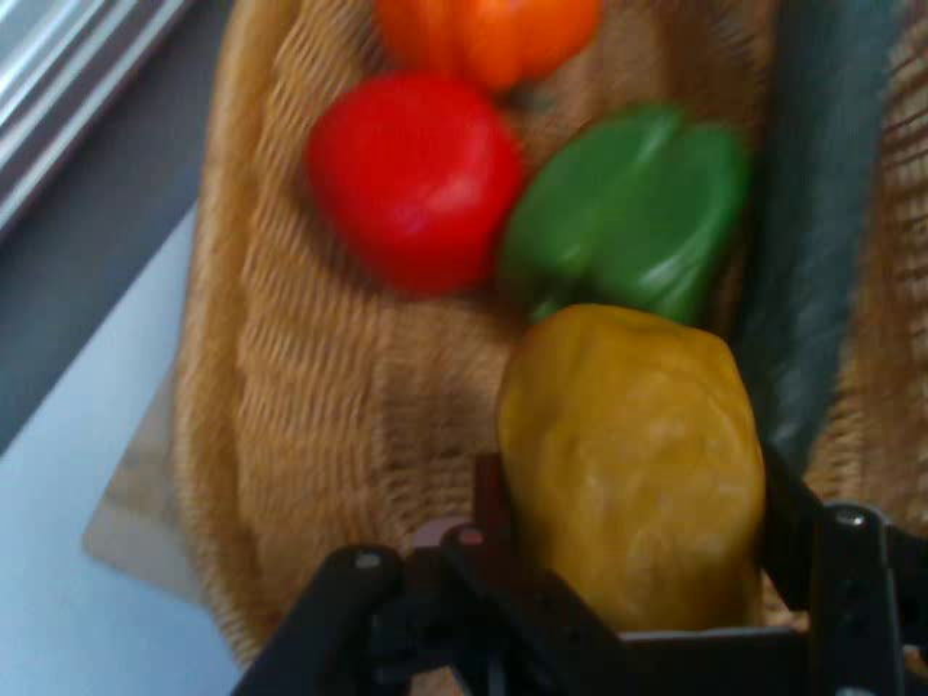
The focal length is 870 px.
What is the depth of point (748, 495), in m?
0.155
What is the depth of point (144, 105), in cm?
37.0
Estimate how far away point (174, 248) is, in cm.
34.3
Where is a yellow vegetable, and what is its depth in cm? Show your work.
Position in the image: (634, 464)
Edges: (505, 470), (764, 465)
Size in pixels = √((764 - 505)² + (470 - 465)²) = 259 px
True size ≈ 4.7 cm
Distance from the camera = focal length × true size / size in pixels = 870 × 4.7 / 259 = 15.8 cm
